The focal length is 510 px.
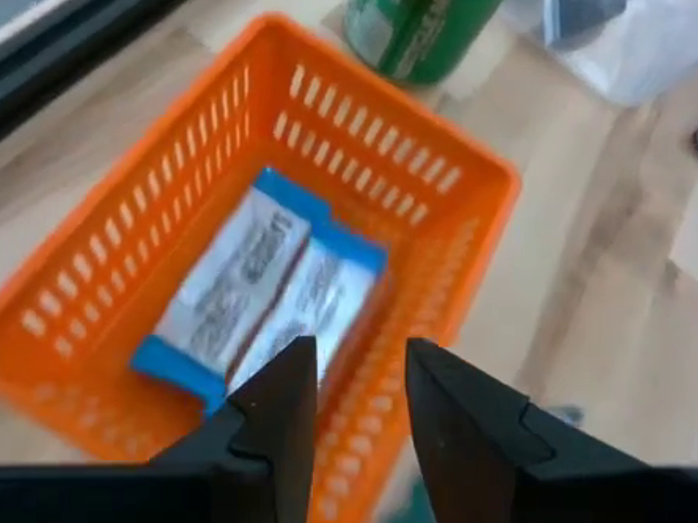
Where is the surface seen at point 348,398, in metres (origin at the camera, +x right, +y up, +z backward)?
(-0.001, -0.050, -0.187)

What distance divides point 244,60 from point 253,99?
0.023 m

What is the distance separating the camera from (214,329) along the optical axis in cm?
17.7

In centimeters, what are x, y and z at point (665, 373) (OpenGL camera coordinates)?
(15.0, -5.3, -24.8)

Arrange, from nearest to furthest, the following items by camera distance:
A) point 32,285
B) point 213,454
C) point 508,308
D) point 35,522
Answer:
point 35,522, point 213,454, point 32,285, point 508,308

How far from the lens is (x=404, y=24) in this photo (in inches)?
8.77

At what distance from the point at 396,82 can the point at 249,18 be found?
79 mm

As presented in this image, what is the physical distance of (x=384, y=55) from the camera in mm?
241

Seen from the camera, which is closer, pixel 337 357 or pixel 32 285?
pixel 32 285

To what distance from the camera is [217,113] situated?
7.13 inches

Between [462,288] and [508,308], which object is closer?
[462,288]

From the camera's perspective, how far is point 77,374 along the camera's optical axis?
16.6cm

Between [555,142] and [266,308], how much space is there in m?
0.188

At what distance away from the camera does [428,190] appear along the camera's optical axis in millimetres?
207

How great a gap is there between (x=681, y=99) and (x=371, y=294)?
0.250 meters

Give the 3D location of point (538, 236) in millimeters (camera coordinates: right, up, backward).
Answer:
(92, 12, -254)

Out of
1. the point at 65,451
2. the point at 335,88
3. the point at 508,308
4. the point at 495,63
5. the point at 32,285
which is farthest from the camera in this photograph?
the point at 495,63

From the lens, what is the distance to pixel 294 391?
78mm

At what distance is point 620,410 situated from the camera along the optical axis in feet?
0.766

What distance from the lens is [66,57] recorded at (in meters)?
0.195

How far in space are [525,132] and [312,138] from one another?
12.8cm

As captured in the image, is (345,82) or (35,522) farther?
(345,82)

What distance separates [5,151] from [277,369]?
17.3 centimetres
